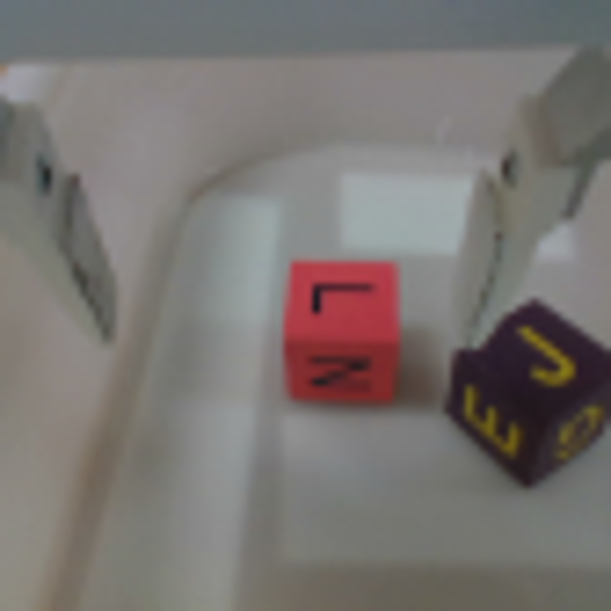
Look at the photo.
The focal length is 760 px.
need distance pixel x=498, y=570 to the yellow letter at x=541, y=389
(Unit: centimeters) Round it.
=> 5cm
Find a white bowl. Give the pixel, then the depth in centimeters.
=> I can't see the white bowl here.
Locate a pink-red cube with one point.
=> x=338, y=338
